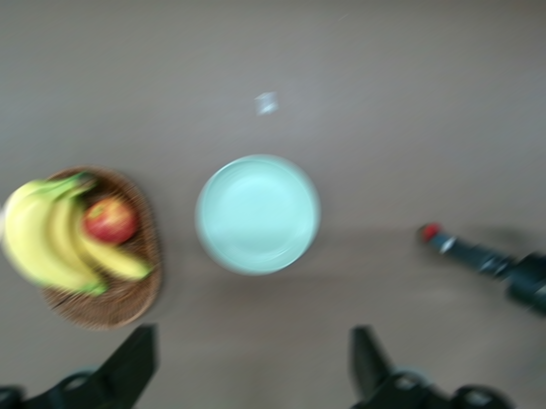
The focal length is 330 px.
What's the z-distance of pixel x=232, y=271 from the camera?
Roughly 23.1 inches.
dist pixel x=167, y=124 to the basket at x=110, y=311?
Roughly 13.5 inches.
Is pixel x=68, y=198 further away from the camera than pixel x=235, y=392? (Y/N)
N.
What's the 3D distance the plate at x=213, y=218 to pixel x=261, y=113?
Roughly 7.7 inches.
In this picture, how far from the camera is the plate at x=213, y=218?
Roughly 22.2 inches.
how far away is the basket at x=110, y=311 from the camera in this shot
Roughly 22.8 inches.
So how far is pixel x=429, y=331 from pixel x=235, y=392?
Roughly 14.9 inches.
